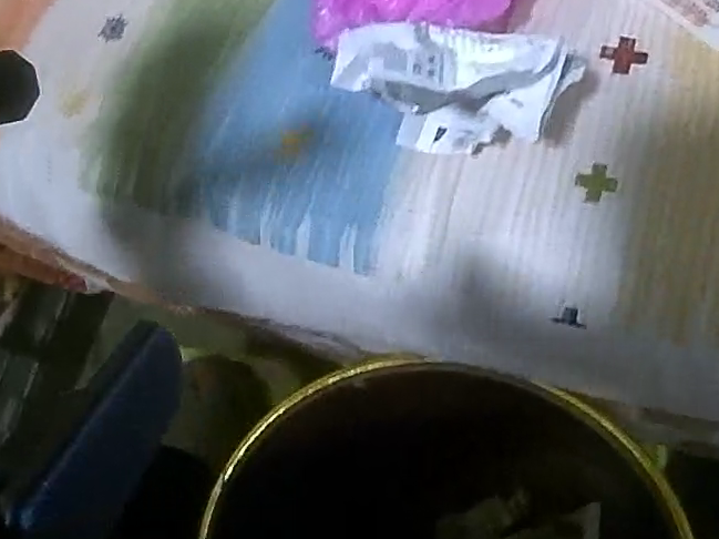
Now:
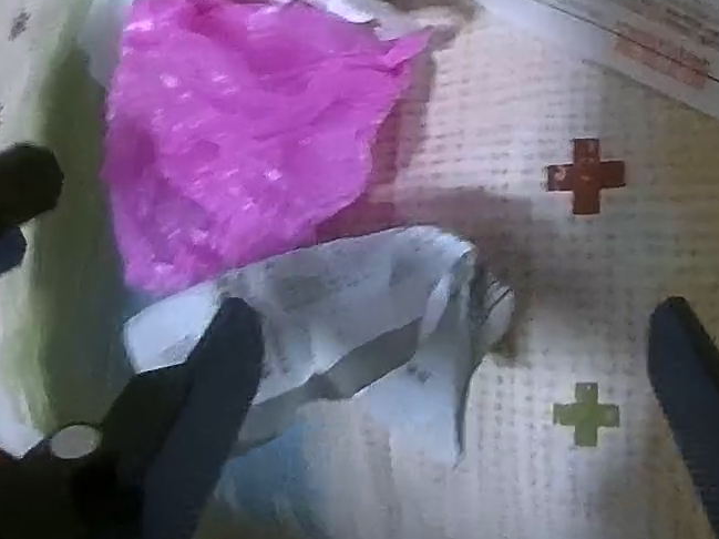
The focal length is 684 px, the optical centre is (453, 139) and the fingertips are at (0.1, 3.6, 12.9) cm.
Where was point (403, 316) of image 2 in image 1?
[519, 67]
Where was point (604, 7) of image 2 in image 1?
out of view
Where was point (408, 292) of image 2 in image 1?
[524, 59]
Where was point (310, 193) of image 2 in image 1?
[474, 3]
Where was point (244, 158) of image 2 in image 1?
out of view
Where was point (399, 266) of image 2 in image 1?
[519, 49]
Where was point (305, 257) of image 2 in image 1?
[466, 27]
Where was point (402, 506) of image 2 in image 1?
[449, 232]
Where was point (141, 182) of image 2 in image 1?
out of view
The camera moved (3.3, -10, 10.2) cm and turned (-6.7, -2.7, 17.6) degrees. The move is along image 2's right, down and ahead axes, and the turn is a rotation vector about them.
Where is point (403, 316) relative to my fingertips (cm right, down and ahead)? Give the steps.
Same point in image 1: (519, 67)
Lens distortion: small
Corrected for the turn = (519, 67) rotated by (6.7, 2.7, -17.6) degrees = (515, -37)
Parallax in y = -37 - 316 = -353 px
Pixels from centre = -37 - 139 = -176 px
Depth = (focal length * move down - pixels from centre * move ahead) / parallax = (684 * (-10) - (-176) * 10.2) / (-353) = (-6840 - (-1795.2)) / (-353) = -5044.8 / (-353) = 14.3 cm
Right of the camera = (x - centre x) * depth / focal length = (403 - 453) * 14.3 / 684 = -1.0 cm
Down from the camera = (y - centre y) * depth / focal length = (316 - 139) * 14.3 / 684 = 3.7 cm
From the fingertips = (right, down, depth) - fingertips = (-1.0, 3.7, 14.3) - (0.1, 3.6, 12.9) = (-1.1, 0.1, 1.4) cm
Between the fingers? maybe
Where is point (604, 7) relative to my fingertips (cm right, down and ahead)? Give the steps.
Same point in image 1: out of view, so can't triangulate
Depth by eye ~ 17.8 cm
Right of the camera ~ 4.1 cm
Down from the camera ~ -3.6 cm
From the fingertips = (right, down, depth) - fingertips = (4.1, -3.6, 17.8) - (0.1, 3.6, 12.9) = (4.0, -7.2, 4.9) cm
Between the fingers? no
